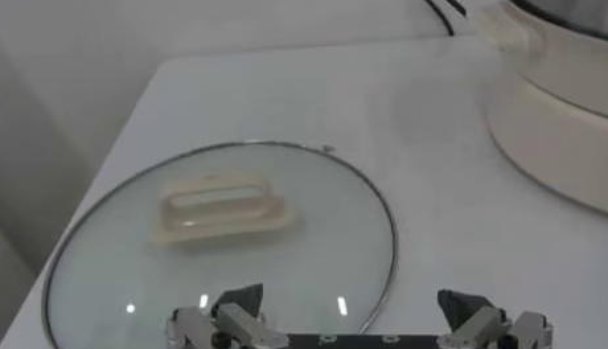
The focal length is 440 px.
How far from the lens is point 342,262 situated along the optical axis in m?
0.336

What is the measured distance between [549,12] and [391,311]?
25.4cm

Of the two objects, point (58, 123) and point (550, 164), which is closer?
point (550, 164)

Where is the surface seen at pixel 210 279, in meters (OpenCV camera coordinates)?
(-0.071, 0.081, 0.335)

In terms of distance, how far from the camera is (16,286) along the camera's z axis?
2.423ft

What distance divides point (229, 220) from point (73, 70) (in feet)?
1.580

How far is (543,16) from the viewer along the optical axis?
0.323 meters

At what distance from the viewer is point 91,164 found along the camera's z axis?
0.773 metres

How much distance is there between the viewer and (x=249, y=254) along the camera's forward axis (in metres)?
0.350

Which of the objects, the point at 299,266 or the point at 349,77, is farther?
the point at 349,77

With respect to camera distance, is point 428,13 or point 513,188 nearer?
point 513,188

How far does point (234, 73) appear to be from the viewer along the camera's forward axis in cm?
62.6

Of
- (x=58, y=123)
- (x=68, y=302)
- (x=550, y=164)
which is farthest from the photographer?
(x=58, y=123)

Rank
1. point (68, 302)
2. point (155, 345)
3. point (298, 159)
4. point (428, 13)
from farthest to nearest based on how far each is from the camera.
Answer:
point (428, 13), point (298, 159), point (68, 302), point (155, 345)

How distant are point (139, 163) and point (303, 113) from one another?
193mm

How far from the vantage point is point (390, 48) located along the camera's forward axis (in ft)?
2.160

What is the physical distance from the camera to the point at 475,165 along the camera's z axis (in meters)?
0.424

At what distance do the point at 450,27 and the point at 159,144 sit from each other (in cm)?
46.8

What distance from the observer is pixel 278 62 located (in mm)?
644

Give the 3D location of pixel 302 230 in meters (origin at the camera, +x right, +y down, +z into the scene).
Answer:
(-0.001, 0.047, 0.366)

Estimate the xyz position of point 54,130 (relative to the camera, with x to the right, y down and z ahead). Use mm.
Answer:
(-403, -71, 729)

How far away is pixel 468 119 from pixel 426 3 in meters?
0.249

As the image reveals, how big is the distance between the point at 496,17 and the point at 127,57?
52.9 cm
